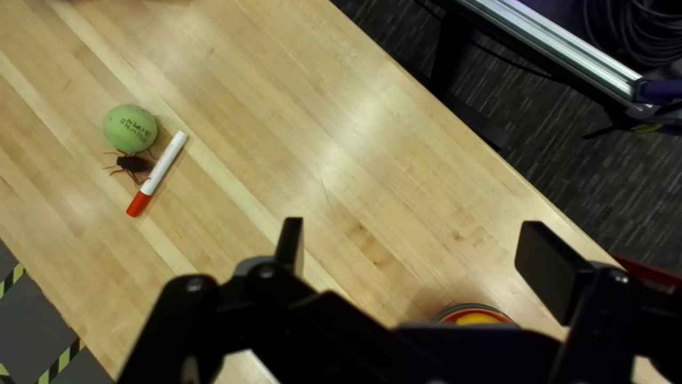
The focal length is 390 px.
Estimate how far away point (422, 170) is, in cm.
49.8
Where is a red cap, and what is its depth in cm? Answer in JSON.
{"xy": [138, 203], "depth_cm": 53.9}
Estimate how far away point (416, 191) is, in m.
0.498
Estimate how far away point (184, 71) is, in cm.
55.3
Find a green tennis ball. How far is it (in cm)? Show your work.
Location: (129, 126)
Opposite edges: (113, 145), (147, 111)
Span in the image = sqrt((147 - 113)^2 + (145 - 111)^2) = 48 px
Real span: about 6.2 cm
Depth = focal length * real span / span in the image = 390 * 6.2 / 48 = 50.4 cm
